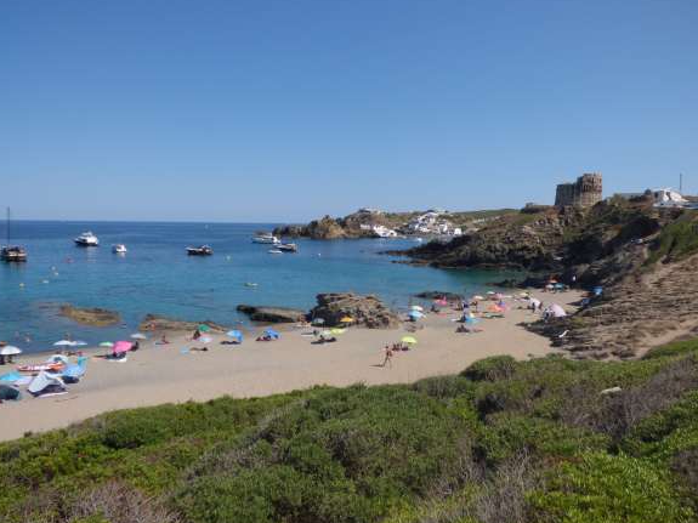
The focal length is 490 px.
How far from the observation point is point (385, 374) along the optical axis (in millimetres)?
20452

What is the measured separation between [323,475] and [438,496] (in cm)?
159

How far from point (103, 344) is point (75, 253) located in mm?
62118

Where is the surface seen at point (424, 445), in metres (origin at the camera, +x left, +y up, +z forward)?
(-1.12, -2.75, 7.34)

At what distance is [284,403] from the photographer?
490 inches

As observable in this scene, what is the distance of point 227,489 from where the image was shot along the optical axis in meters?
5.93

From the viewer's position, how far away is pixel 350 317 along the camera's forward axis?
30589 mm

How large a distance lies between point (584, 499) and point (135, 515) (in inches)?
173

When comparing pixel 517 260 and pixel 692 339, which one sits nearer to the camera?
pixel 692 339

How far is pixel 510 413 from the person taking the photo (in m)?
9.00

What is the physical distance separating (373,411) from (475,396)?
2969 millimetres

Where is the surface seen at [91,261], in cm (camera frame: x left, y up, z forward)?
(3441, -3, 6571)

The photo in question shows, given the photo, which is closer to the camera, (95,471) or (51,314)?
(95,471)

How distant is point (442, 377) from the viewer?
501 inches

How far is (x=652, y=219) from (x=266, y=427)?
50902mm

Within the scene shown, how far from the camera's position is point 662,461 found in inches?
198

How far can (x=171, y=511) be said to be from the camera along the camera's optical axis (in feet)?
18.3

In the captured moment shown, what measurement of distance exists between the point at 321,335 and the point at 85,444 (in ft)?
59.6

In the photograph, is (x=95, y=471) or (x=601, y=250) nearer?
(x=95, y=471)

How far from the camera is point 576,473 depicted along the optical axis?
464 cm

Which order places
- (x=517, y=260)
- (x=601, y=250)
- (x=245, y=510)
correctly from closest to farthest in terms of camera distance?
(x=245, y=510), (x=601, y=250), (x=517, y=260)

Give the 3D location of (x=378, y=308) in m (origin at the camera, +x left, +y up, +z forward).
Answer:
(-1.86, -3.03, 31.47)

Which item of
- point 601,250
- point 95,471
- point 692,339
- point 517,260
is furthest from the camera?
point 517,260
